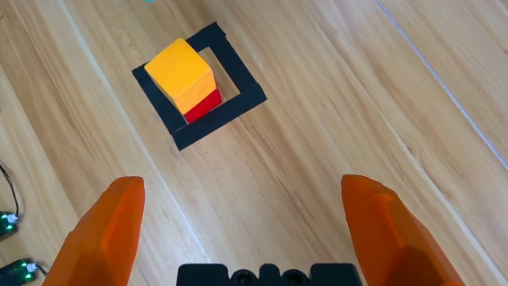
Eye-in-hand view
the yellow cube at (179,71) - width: 0.041 meters
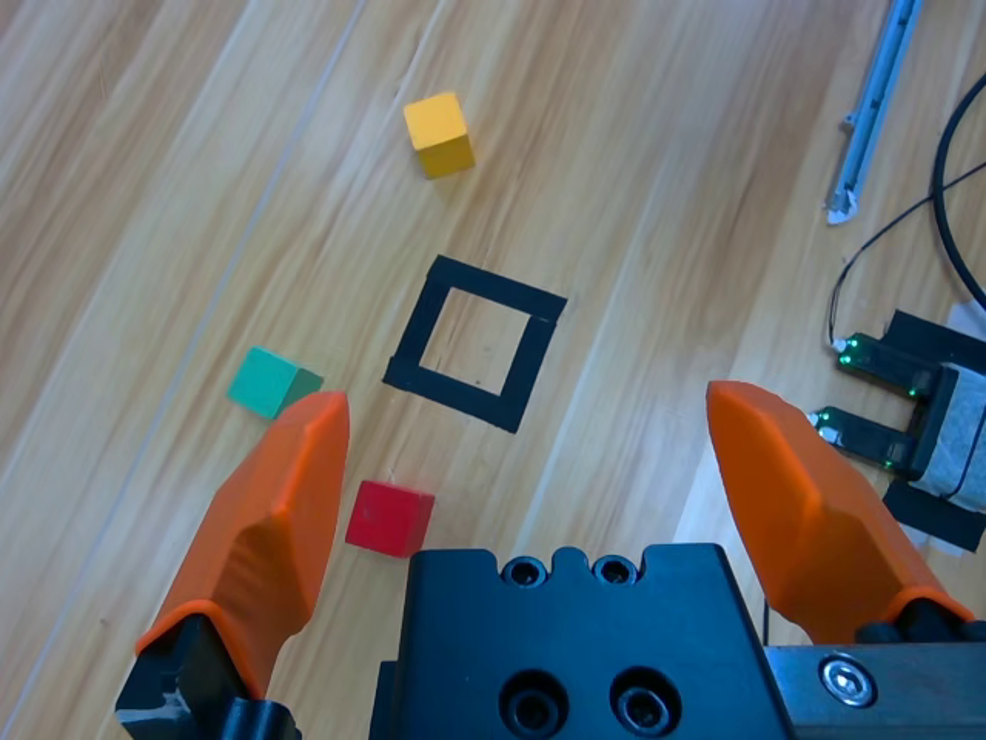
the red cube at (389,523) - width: 0.047 meters
